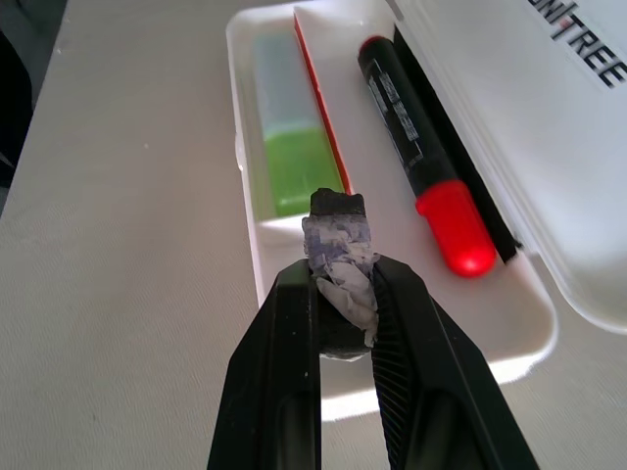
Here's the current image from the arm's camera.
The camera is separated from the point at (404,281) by 8 centimeters.
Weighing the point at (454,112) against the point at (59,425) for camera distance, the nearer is the point at (59,425).
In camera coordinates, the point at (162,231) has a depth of 17 centimeters.
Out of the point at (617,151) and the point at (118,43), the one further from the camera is the point at (118,43).
